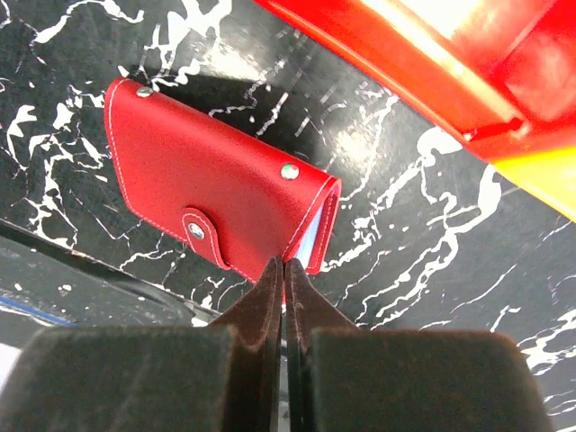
Do you think the spot at <428, 76> or the spot at <359, 312> is closer to the camera?
The spot at <428, 76>
Judging from the image, how far is the spot at <535, 209> from the spot at <35, 272>? Use cm.
32.1 cm
Need depth of the spot at <87, 285> from the camera. Use cm.
24.9 cm
